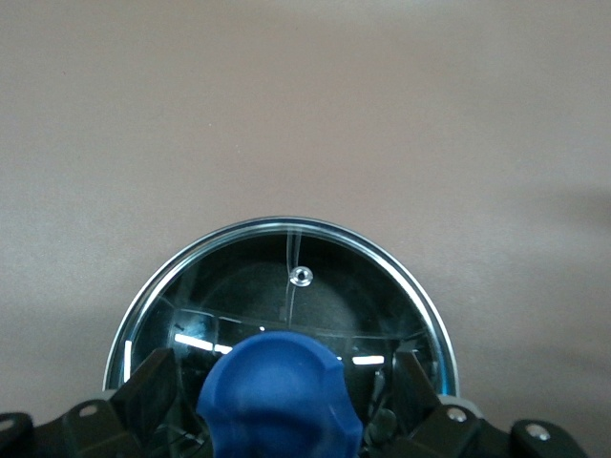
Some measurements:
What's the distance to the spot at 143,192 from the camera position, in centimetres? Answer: Around 28.3 centimetres.
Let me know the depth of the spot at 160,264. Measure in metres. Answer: Around 0.273 metres.
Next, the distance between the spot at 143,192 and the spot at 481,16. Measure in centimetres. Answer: Around 32.6 centimetres.
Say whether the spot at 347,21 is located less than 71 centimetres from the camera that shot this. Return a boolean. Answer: True
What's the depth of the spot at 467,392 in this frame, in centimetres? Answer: Around 26.4 centimetres.
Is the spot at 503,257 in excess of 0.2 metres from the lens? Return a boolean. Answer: True
